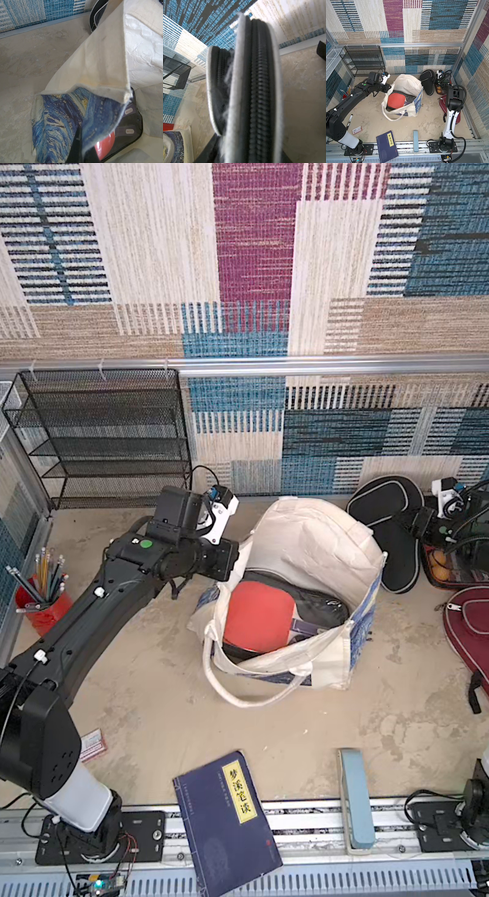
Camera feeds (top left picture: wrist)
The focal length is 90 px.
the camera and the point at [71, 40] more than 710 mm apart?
No.

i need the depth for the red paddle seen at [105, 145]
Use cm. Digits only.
24

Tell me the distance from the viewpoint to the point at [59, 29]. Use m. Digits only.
0.39

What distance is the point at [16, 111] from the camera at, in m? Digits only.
0.27

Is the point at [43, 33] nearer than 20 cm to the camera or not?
No.

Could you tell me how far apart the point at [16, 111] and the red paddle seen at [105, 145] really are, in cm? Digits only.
26

